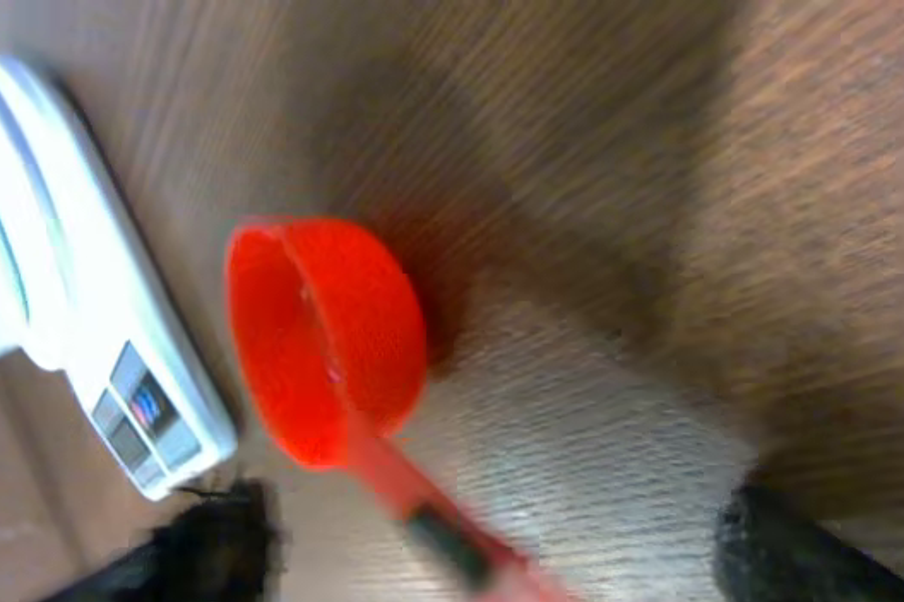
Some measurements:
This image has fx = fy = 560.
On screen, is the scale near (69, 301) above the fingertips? Yes.
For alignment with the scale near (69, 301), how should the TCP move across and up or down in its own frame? Left: 0.194 m / down: 0.027 m.
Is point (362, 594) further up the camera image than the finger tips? No.
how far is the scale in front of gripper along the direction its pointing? ~0.148 m.
